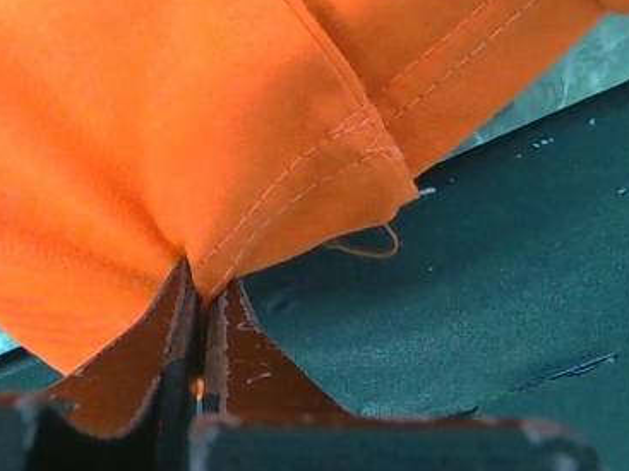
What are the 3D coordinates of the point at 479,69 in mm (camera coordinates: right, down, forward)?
(31, -32, 130)

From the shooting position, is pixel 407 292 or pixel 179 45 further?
pixel 407 292

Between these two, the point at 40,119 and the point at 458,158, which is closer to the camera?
the point at 40,119

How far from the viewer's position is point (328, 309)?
0.160 m

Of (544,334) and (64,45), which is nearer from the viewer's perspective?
(64,45)

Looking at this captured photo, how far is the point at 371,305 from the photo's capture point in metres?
0.161

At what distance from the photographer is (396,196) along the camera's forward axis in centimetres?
13.6

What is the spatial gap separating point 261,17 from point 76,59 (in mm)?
35

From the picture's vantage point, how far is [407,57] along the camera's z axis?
12.9 centimetres

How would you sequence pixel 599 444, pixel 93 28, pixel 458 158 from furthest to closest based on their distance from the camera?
pixel 599 444 > pixel 458 158 > pixel 93 28

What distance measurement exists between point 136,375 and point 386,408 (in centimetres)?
10.3

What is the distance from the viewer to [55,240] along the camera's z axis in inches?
5.29

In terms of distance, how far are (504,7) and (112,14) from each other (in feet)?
0.236

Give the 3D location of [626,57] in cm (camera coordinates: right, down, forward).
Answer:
(6.2, -3.6, 13.9)

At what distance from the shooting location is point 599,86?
0.141m

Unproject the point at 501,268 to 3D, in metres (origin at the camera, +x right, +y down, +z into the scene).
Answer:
(0.042, 0.007, 0.160)

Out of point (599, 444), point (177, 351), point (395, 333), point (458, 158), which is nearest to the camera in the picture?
point (177, 351)

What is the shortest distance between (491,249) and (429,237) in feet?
0.049

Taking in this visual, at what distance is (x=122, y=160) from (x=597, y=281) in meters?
0.112

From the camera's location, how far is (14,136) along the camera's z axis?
0.402ft

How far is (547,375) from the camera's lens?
17.6cm

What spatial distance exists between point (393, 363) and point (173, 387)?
9.6 centimetres

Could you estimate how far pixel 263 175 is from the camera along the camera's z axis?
13.1 cm
